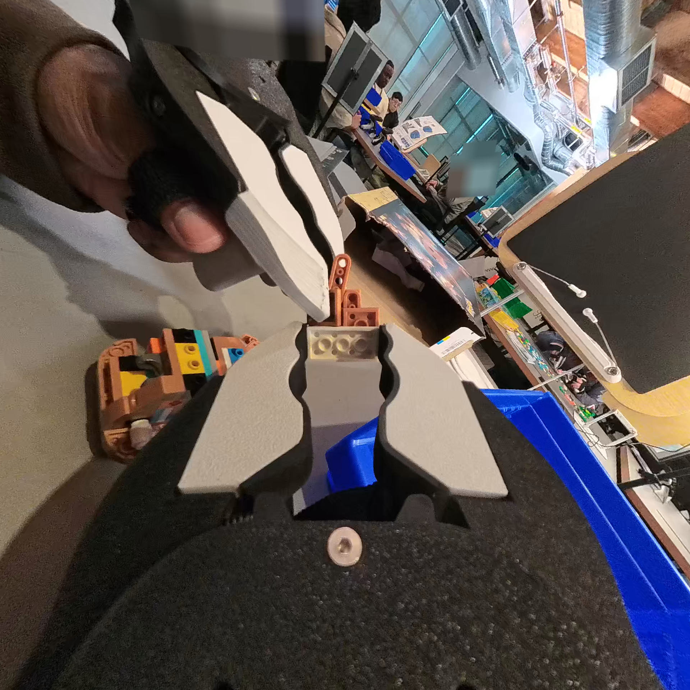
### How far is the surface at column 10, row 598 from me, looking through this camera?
Around 9.9 cm

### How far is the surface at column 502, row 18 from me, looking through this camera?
Around 438.8 cm

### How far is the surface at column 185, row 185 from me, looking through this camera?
Around 11.0 cm

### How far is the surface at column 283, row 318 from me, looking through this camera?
Around 27.2 cm

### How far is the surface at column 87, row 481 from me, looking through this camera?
Around 12.7 cm

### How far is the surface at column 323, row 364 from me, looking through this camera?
Around 27.2 cm

